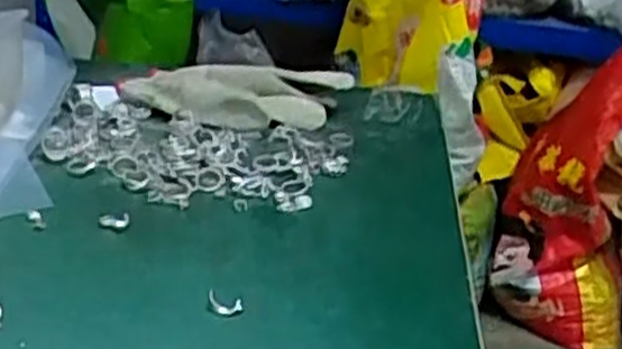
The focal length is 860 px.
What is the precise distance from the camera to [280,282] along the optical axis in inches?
21.03

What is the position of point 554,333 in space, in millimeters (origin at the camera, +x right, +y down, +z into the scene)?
(495, 332, 1854)

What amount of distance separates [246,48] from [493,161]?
617 mm

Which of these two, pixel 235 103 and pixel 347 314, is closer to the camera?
pixel 347 314

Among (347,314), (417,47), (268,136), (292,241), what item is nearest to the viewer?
(347,314)

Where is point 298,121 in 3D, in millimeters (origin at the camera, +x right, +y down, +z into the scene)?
(-13, -46, 772)

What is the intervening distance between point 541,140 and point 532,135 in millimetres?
115

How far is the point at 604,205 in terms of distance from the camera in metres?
1.809

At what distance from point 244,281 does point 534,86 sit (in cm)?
150.6

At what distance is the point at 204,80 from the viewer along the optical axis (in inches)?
30.08

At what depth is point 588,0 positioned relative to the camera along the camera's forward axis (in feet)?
6.157

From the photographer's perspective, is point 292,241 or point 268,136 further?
point 268,136

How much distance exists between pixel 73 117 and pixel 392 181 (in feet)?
0.890

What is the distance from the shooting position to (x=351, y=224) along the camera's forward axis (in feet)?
1.996

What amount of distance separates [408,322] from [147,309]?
0.157 m

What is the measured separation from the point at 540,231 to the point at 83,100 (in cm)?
128.0

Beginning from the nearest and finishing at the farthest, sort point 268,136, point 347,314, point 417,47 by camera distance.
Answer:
point 347,314, point 268,136, point 417,47

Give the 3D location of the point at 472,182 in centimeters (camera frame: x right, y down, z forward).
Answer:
(33.3, 2.0, 189.1)

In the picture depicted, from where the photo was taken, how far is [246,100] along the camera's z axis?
0.757 m

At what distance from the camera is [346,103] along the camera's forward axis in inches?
32.19

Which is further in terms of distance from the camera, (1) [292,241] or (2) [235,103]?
(2) [235,103]

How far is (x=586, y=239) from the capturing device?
181.4cm

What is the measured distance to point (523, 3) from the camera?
1859 mm
